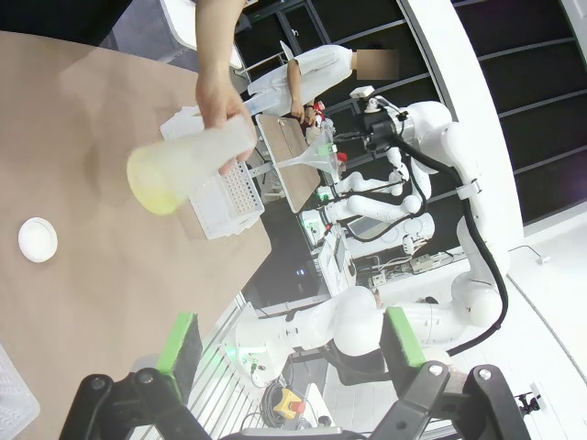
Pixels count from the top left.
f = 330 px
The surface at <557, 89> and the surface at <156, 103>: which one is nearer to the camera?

The surface at <156, 103>

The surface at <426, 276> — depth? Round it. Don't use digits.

Four hundred thirty-three centimetres

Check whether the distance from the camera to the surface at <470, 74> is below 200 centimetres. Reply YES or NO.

NO

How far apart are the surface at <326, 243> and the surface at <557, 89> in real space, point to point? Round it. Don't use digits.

Four hundred twenty centimetres

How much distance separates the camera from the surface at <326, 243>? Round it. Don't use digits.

Two hundred eight centimetres

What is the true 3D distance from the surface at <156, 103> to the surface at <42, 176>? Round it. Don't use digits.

Thirty-eight centimetres

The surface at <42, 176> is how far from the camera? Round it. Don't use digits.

Thirty-four centimetres

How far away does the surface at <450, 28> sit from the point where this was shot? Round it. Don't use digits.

Three hundred forty-three centimetres

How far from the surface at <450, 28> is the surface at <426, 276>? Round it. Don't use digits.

Three hundred thirty-eight centimetres

